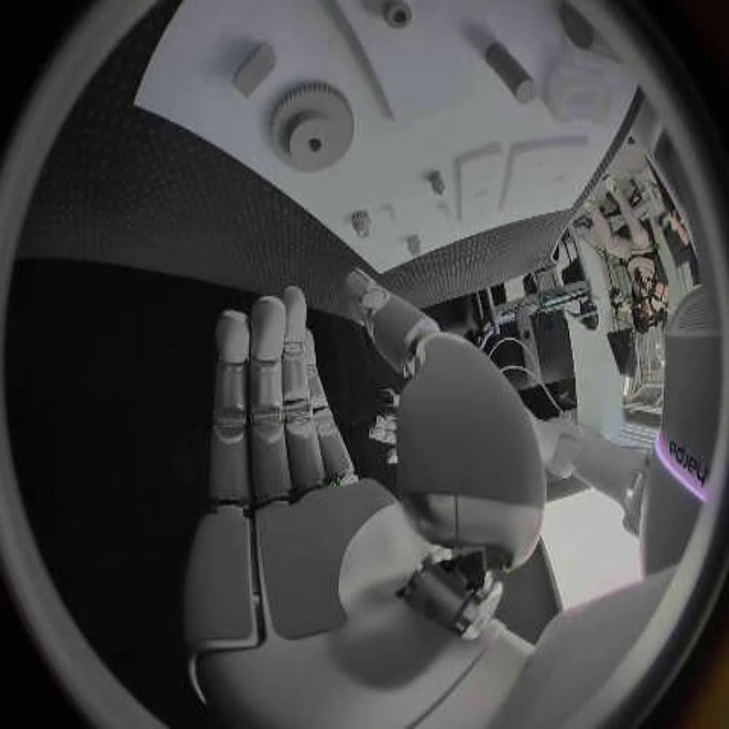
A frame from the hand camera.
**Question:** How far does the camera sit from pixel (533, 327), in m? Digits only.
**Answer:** 0.878

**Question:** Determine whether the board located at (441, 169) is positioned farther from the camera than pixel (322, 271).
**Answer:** no

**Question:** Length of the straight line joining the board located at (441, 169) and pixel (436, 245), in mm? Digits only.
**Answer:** 157

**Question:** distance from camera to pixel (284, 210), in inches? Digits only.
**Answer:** 7.3

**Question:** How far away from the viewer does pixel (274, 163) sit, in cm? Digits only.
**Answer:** 13.0

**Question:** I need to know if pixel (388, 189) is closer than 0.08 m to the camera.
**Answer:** no

